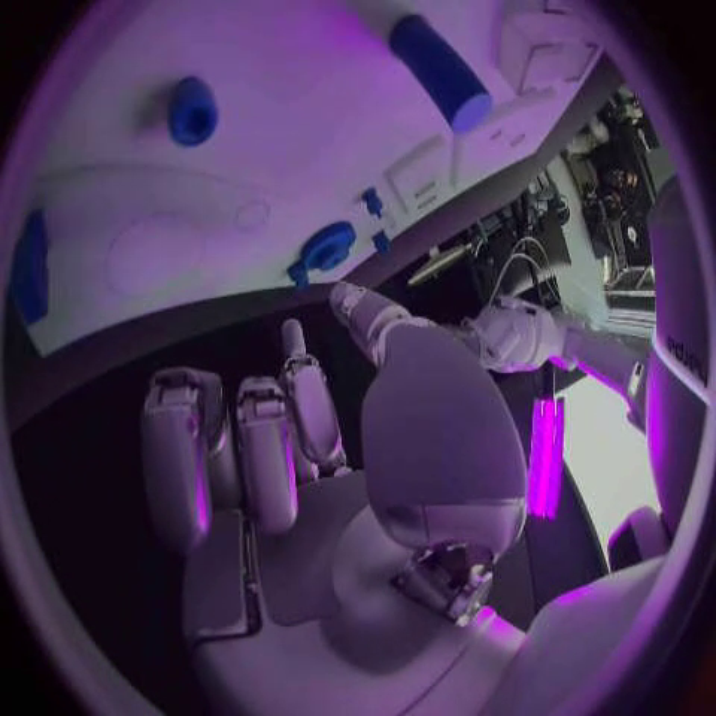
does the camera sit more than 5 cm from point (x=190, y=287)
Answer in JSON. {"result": true}
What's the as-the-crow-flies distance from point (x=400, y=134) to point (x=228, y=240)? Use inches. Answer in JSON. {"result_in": 5}
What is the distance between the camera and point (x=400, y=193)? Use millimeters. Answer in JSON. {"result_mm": 161}
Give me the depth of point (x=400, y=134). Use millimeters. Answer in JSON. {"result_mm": 98}
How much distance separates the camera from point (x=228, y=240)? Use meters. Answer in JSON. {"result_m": 0.11}
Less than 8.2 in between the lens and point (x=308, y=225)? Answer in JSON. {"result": true}
